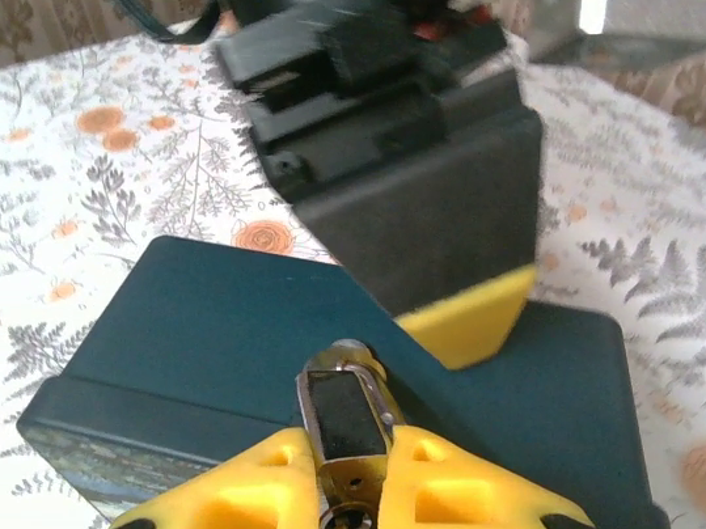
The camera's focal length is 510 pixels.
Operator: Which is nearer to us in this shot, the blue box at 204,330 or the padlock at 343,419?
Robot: The padlock.
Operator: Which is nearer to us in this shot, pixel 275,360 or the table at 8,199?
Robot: Pixel 275,360.
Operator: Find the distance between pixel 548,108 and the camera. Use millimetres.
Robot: About 471 millimetres.
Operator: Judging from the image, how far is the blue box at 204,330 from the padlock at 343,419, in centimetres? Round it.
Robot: About 7 centimetres.
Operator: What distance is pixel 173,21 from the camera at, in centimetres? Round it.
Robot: About 64 centimetres.
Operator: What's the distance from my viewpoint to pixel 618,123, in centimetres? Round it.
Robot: About 46 centimetres.
